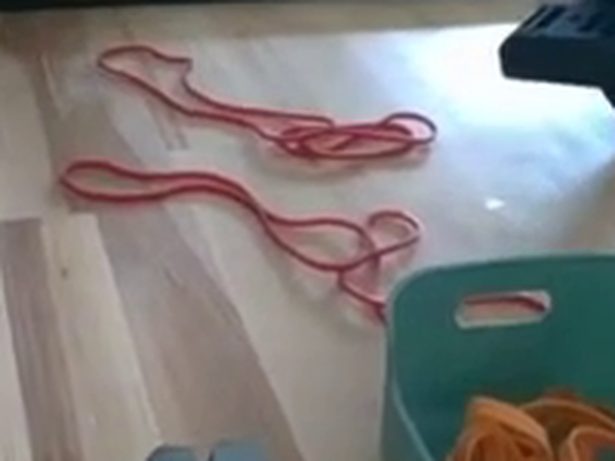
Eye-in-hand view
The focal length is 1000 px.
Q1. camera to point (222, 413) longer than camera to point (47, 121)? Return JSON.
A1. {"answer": false}

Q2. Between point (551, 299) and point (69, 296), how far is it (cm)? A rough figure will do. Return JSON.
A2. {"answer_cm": 17}

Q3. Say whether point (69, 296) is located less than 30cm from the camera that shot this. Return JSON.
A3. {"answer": false}

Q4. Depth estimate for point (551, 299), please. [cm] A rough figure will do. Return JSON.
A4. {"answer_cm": 34}

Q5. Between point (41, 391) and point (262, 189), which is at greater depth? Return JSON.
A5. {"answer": "point (262, 189)"}

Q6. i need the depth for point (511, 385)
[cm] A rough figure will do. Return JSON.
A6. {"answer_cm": 35}

